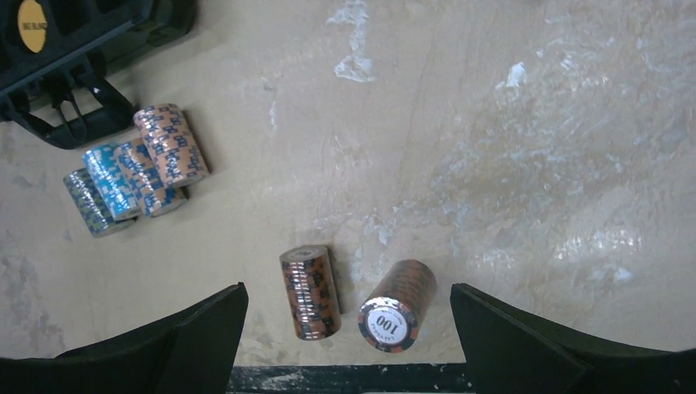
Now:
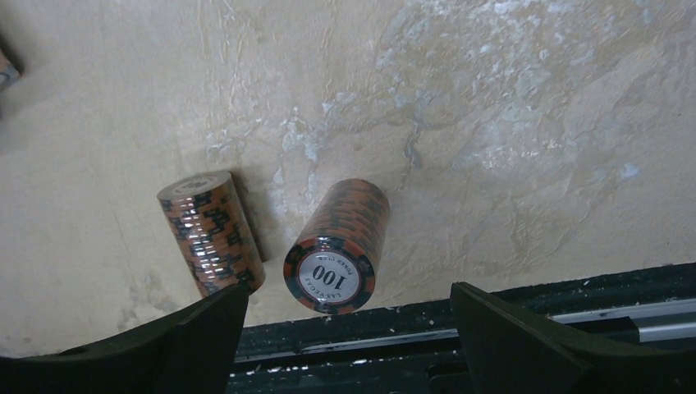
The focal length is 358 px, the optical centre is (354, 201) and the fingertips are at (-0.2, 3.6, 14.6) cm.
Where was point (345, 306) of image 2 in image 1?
[396, 347]
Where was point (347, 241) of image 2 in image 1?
[401, 301]
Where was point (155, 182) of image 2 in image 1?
[274, 248]
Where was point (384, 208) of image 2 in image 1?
[431, 282]
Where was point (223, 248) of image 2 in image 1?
[317, 299]
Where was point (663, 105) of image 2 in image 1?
[642, 227]
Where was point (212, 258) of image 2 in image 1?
[308, 305]
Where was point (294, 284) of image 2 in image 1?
[363, 327]
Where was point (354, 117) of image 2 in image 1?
[414, 218]
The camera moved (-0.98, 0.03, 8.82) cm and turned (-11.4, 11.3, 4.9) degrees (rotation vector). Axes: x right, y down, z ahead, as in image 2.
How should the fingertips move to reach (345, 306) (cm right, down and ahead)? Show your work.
Match in image 1: (396, 347)
Lens distortion: small
Without the rotation = (396, 347) rotated by (11.4, -11.3, -4.9) degrees = (333, 268)
Parallax in y = 268 − 306 = -38 px
Pixels from centre = 268 − 201 = 67 px
Depth = (focal length × move down − pixels from centre × move ahead) ÷ parallax = (358 × 0.03 − 67 × 8.82) ÷ (-38) = (10.74 − 590.94) ÷ (-38) = -580.2 ÷ (-38) = 15.3 cm
Right of the camera = (x − centre x) × depth ÷ focal length = (345 − 354) × 15.3 ÷ 358 = -0.4 cm
Down from the camera = (y − centre y) × depth ÷ focal length = (306 − 201) × 15.3 ÷ 358 = 4.5 cm
From the fingertips = (right, down, depth) − fingertips = (-0.4, 4.5, 15.3) − (-0.2, 3.6, 14.6) = (-0.2, 0.9, 0.7) cm
Would closing now pinch that exact spot? maybe
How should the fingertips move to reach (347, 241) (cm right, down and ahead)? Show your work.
Match in image 1: (401, 301)
Lens distortion: small
Without the rotation = (401, 301) rotated by (11.4, -11.3, -4.9) degrees = (335, 226)
Parallax in y = 226 − 241 = -15 px
Pixels from centre = 226 − 201 = 25 px
Depth = (focal length × move down − pixels from centre × move ahead) ÷ parallax = (358 × 0.03 − 25 × 8.82) ÷ (-15) = (10.74 − 220.5) ÷ (-15) = -209.76 ÷ (-15) = 14.0 cm
Right of the camera = (x − centre x) × depth ÷ focal length = (347 − 354) × 14.0 ÷ 358 = -0.3 cm
Down from the camera = (y − centre y) × depth ÷ focal length = (241 − 201) × 14.0 ÷ 358 = 1.6 cm
From the fingertips = (right, down, depth) − fingertips = (-0.3, 1.6, 14.0) − (-0.2, 3.6, 14.6) = (-0.1, -2.0, -0.6) cm
Would closing now pinch that exact spot? no
